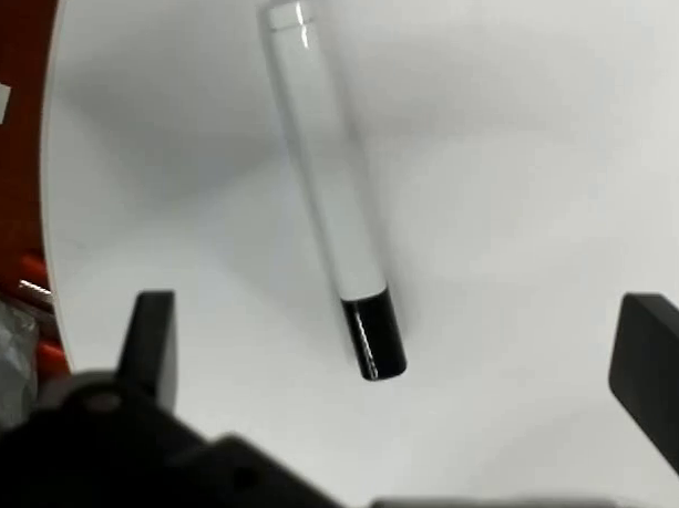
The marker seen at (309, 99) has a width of 19 millimeters.
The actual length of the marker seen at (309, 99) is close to 133 millimeters.
